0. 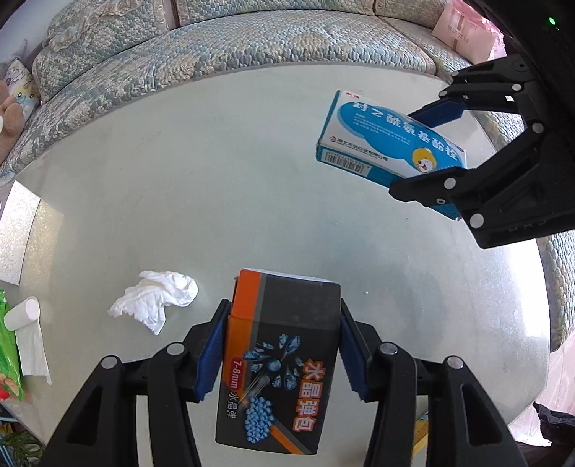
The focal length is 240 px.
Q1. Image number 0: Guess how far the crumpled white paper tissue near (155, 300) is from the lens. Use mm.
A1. approx. 166mm

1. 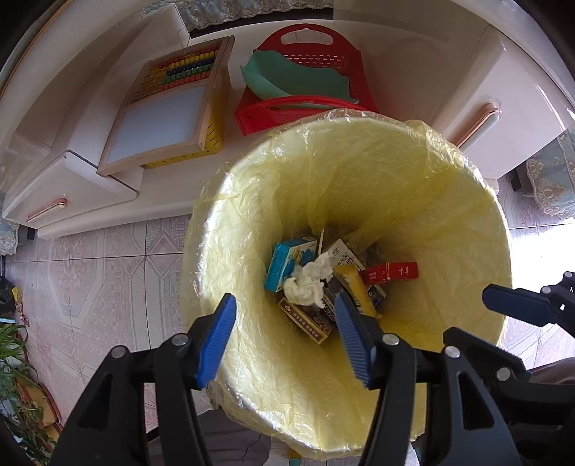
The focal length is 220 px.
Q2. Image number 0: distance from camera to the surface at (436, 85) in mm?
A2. approx. 356mm

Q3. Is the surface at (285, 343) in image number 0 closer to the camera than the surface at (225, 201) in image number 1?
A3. yep

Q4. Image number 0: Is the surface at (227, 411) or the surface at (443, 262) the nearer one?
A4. the surface at (227, 411)

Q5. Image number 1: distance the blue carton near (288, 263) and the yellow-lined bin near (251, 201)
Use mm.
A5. approx. 121mm

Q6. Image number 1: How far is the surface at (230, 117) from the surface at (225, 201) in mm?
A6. approx. 320mm

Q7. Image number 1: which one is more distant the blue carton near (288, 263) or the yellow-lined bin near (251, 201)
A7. the blue carton

